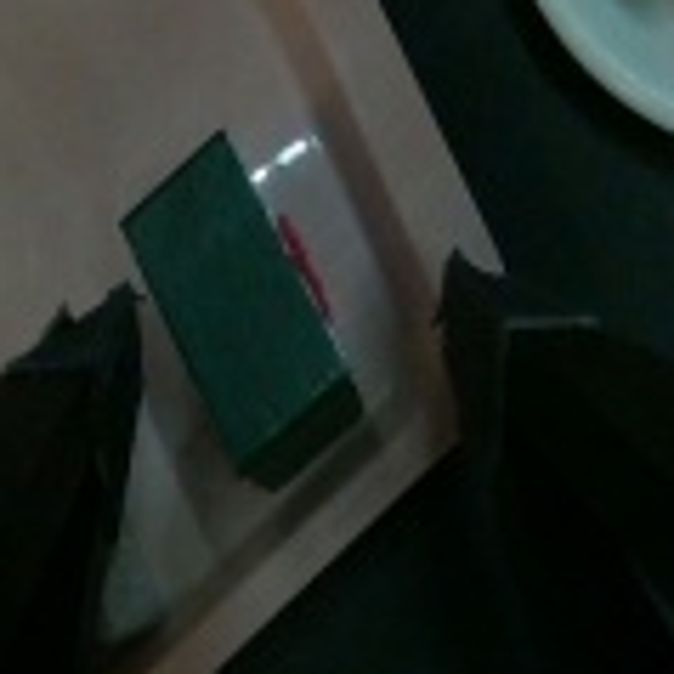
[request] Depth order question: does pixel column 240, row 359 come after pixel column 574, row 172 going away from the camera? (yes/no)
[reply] no
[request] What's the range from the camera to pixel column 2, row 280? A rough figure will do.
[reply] ~7 inches
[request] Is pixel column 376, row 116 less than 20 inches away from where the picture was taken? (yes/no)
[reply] yes
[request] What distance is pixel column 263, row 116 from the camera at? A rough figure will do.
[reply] ~7 inches
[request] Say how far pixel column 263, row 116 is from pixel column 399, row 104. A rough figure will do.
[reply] ~1 inch
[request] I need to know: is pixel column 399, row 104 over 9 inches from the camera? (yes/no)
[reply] no
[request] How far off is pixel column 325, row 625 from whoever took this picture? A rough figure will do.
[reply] ~7 inches
